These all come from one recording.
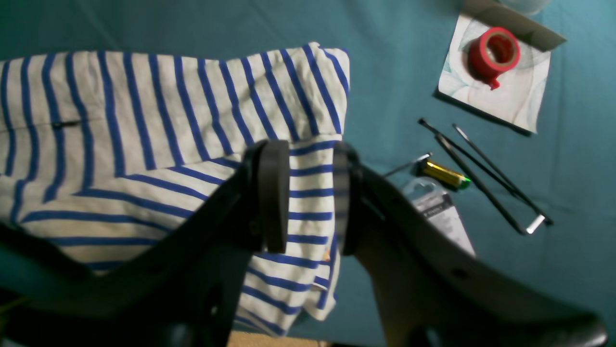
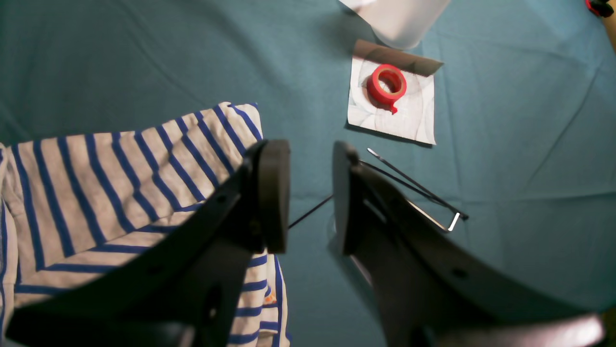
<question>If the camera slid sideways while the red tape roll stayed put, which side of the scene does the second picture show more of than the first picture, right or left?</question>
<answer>Right</answer>
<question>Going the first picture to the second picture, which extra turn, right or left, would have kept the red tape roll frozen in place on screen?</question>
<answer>Left</answer>
